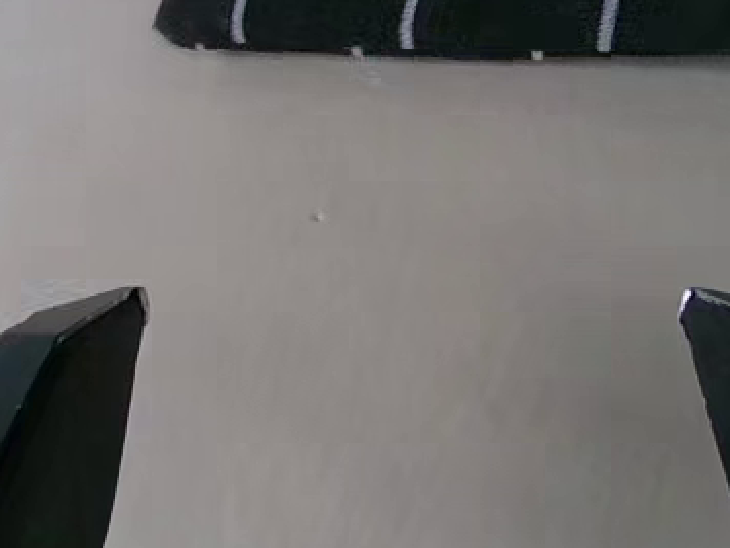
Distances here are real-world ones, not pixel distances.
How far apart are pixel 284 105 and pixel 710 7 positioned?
0.250 feet

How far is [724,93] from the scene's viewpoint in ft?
0.422

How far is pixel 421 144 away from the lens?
5.65 inches

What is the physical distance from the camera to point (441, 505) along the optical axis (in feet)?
0.402

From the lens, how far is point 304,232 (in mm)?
146

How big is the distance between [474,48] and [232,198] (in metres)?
0.052

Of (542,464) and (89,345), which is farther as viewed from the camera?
(542,464)

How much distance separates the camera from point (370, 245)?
5.56 inches

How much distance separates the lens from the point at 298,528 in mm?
129

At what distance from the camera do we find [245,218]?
15.1 centimetres

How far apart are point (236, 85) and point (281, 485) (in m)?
0.078

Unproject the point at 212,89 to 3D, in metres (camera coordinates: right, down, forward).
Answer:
(-0.030, -0.037, 0.161)

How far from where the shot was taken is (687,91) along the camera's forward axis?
131 millimetres

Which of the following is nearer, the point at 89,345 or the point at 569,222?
the point at 89,345

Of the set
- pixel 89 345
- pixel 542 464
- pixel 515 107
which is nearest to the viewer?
pixel 89 345

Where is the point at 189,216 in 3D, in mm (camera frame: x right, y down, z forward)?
(-34, -11, 154)

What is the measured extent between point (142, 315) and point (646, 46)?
9.2 cm

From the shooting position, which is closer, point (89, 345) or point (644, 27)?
point (89, 345)

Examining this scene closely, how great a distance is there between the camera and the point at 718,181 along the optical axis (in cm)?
12.4

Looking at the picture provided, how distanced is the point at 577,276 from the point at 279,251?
5.2cm

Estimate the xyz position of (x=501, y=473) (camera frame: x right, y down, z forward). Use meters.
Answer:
(0.020, 0.030, 0.121)

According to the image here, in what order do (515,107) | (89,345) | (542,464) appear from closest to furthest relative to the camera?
(89,345), (542,464), (515,107)
